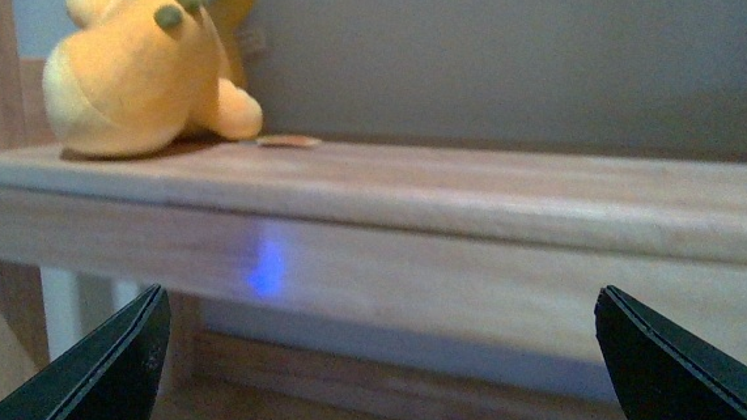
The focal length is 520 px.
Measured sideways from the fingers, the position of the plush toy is 5.5 inches left.
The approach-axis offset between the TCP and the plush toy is 11.0 inches.
